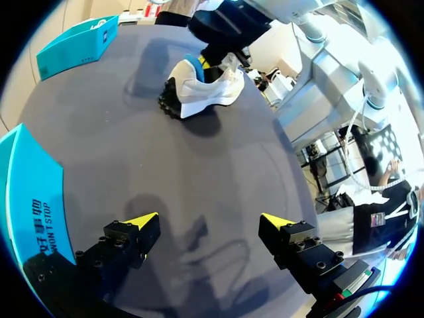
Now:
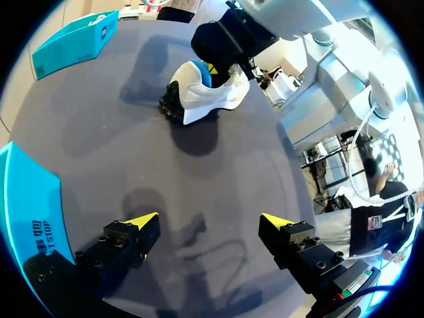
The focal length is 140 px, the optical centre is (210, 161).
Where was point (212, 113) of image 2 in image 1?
[208, 109]
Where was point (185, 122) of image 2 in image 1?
[182, 116]
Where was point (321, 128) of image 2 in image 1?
[318, 124]
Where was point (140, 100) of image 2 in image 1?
[141, 98]
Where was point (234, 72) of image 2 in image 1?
[227, 67]
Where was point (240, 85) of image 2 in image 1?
[235, 81]
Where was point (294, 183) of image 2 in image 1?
[292, 177]
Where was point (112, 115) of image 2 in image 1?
[114, 112]
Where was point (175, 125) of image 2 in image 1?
[174, 120]
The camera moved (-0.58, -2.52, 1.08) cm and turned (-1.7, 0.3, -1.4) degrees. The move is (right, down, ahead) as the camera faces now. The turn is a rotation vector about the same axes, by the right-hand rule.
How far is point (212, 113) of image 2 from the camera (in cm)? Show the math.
Match in image 1: (208, 109)
Lens distortion: small
Corrected for the turn = (208, 109) rotated by (1.7, -0.3, 1.4) degrees = (209, 104)
Parallax in y = 104 - 113 = -9 px, too small to triangulate
Estimated depth: about 32.8 cm
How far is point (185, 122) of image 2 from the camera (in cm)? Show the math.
Match in image 1: (182, 116)
Lens distortion: small
Corrected for the turn = (182, 116) rotated by (1.7, -0.3, 1.4) degrees = (182, 111)
Parallax in y = 111 - 122 = -11 px
Pixels from centre = 111 - 161 = -50 px
Depth = (focal length * move down - pixels from centre * move ahead) / parallax = (140 * (-2.52) - (-50) * 1.08) / (-11) = (-352.8 - (-54)) / (-11) = -298.8 / (-11) = 27.2 cm
